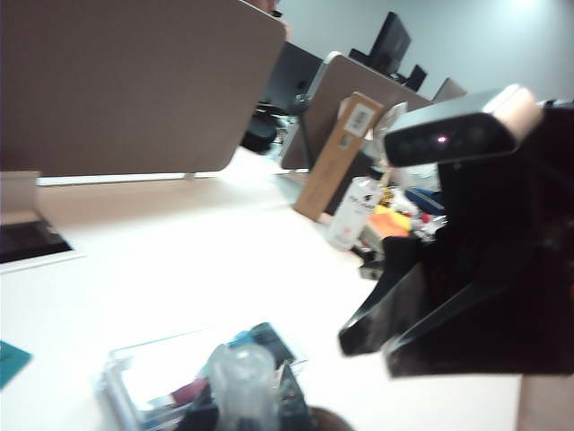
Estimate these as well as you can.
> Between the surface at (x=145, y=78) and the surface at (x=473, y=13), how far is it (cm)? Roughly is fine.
375 cm.
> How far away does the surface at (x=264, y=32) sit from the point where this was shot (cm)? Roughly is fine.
72 cm.
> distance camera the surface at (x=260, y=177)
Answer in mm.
1031 mm.
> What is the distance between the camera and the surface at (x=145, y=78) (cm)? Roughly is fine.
59 cm.
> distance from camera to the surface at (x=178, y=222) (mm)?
674 mm.
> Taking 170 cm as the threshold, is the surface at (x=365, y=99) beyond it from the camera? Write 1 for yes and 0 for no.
0
